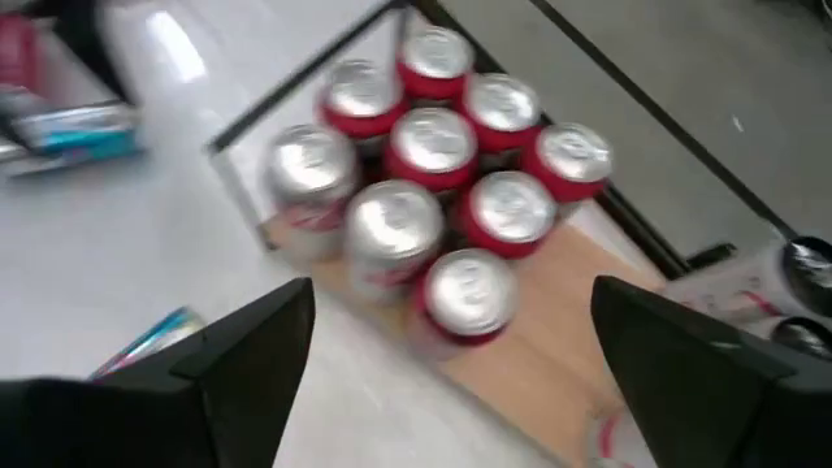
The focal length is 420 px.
### So if I just push forward from here, do I pass within 4cm of the silver Coke can at (460, 316)? Format: JSON
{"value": false}

### Estimate the straight-line distance from the gripper tips to the red can at (434, 64). (in centimetres) Format: JSON
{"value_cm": 26.3}

### How far in front of the tool tip does the silver Coke can at (460, 316) sit along the tool axis, ignoring sideways offset (centimetres)? Format: JSON
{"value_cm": 12.5}

